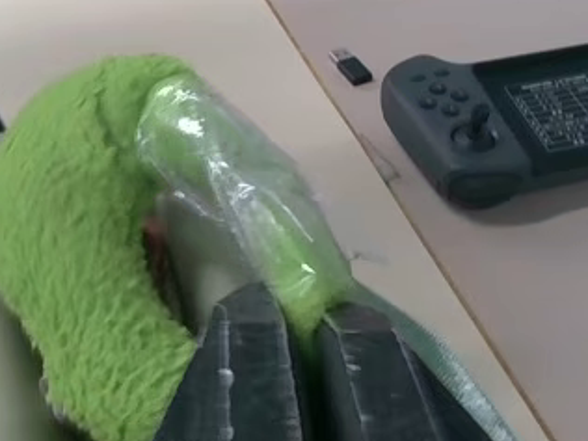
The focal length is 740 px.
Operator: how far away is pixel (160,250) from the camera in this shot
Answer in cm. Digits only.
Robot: 12.4
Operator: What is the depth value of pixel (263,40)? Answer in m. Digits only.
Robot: 0.483
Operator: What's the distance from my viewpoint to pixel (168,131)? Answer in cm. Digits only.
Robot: 11.5
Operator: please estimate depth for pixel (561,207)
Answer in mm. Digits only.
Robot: 375
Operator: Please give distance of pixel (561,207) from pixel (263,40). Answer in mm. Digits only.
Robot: 217
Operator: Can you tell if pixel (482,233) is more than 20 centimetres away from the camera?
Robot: yep
